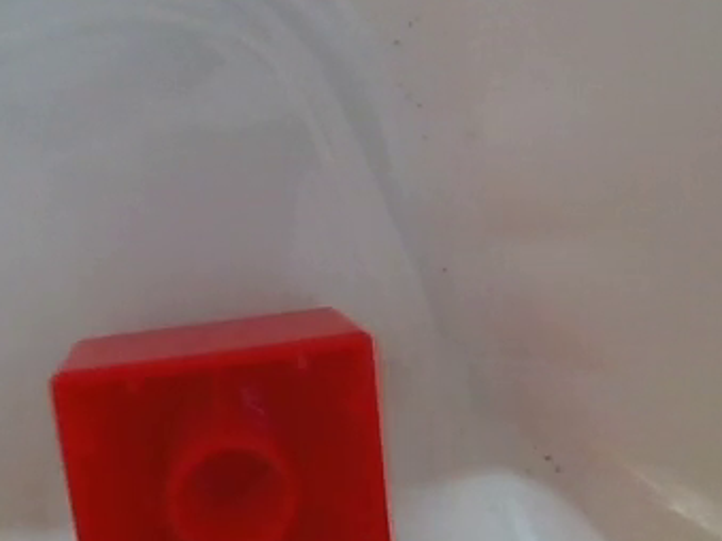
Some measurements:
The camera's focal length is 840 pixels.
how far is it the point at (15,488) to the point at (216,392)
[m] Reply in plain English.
Going straight from the point at (15,488) to the point at (216,392) covers 0.03 m.
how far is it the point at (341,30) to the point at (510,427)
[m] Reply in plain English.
Going straight from the point at (341,30) to the point at (510,427) covers 0.05 m.
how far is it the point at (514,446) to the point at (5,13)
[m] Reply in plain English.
Going straight from the point at (514,446) to the point at (5,13) covers 0.08 m.
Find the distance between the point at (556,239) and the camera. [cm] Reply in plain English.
Looking through the camera, the point at (556,239) is about 11 cm away.
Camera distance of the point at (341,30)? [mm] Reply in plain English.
The distance from the camera to the point at (341,30) is 97 mm.
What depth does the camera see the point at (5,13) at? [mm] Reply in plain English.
Looking through the camera, the point at (5,13) is about 87 mm away.
